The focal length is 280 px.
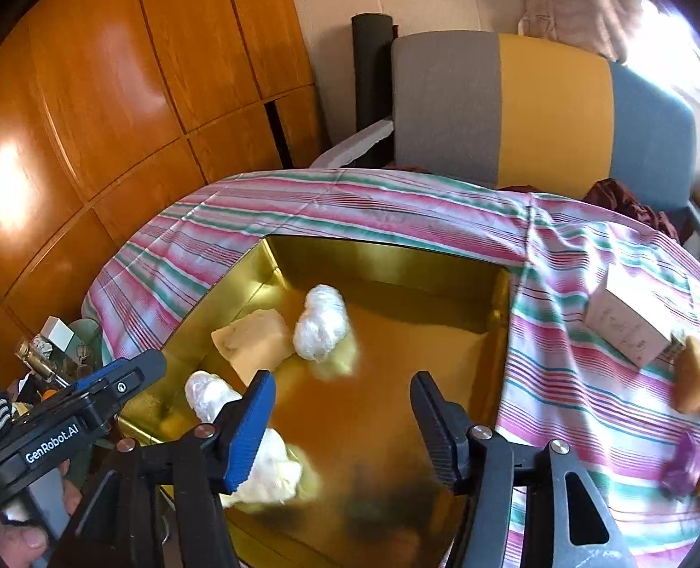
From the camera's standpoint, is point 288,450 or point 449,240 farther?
point 449,240

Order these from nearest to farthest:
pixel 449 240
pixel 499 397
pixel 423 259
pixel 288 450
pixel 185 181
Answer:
pixel 499 397, pixel 288 450, pixel 423 259, pixel 449 240, pixel 185 181

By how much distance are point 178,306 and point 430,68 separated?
96.3 centimetres

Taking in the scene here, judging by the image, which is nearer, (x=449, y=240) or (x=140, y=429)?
(x=140, y=429)

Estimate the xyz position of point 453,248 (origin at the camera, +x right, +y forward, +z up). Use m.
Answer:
(0.121, 0.315, 0.042)

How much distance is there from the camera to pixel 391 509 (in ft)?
0.478

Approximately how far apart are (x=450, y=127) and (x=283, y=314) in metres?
0.833

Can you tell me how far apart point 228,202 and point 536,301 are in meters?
0.592

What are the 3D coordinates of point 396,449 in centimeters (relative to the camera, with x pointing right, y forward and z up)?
(3.5, 17.8, -11.9)

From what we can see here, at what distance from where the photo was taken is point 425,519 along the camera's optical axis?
0.446 ft

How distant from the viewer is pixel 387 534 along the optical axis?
13.3 centimetres

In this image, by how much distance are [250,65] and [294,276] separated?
3.364 ft

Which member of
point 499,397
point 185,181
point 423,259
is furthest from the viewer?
point 185,181

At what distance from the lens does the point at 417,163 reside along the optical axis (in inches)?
36.25

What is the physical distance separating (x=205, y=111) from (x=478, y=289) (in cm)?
99.2

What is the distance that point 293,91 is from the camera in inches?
40.87

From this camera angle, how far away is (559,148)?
0.600m

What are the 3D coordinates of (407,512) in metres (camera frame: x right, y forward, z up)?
(0.041, 0.142, -0.154)

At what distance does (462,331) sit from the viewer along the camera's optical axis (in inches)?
9.38

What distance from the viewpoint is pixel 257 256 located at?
0.320m

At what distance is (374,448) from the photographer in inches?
7.15

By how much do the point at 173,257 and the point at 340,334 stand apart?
0.387 metres

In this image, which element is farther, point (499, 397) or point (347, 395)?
point (347, 395)
